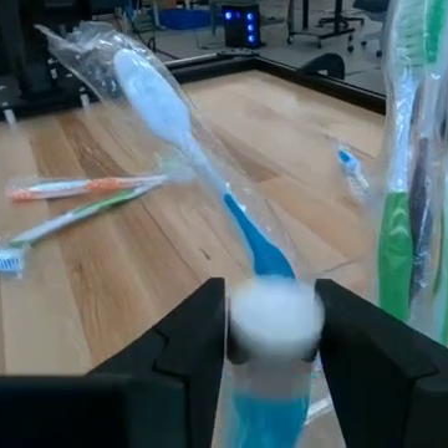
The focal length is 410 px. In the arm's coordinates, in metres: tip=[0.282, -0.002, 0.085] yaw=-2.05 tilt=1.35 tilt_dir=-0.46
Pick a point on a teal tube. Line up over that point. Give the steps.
Teal tube: pixel (266, 398)
Going straight down, the gripper lands at: (270, 293)
Offset right in the image ≈ -0.003 m
Offset up in the image ≈ -0.024 m
Image right, in the arm's axes = (cos(yaw), sin(yaw)) = (cos(-2.05), sin(-2.05)) = (-0.461, -0.887)
Image up, in the arm's axes = (-sin(yaw), cos(yaw)) = (0.887, -0.461)
Move = offset right × image right + offset up × image up = -0.003 × (-0.461, -0.887) + (-0.024) × (0.887, -0.461) = (-0.020, 0.014) m
Target = tip + move = (0.282, -0.002) + (-0.020, 0.014) = (0.262, 0.012) m
Distance to move = √((-0.020)² + 0.014²) = 0.024 m
Already lined up (within 0.02 m)? 0.024 ≥ 0.02, so no
